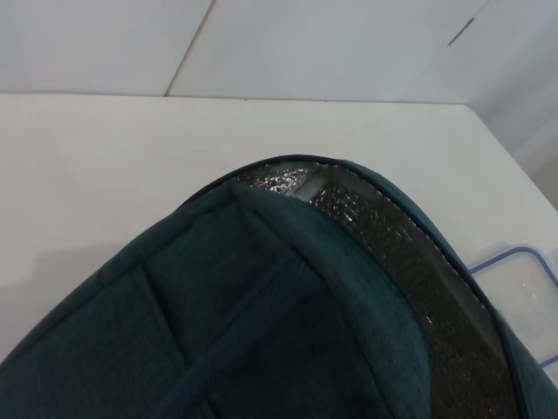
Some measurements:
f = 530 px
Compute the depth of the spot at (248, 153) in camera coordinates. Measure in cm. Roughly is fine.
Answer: 52 centimetres
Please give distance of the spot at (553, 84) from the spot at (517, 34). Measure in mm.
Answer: 344 millimetres
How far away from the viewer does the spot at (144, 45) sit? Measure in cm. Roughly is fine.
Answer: 43 centimetres
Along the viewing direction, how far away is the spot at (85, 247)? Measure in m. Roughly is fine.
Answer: 0.36 metres
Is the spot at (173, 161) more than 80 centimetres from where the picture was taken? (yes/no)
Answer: No
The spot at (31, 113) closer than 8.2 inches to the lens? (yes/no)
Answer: No
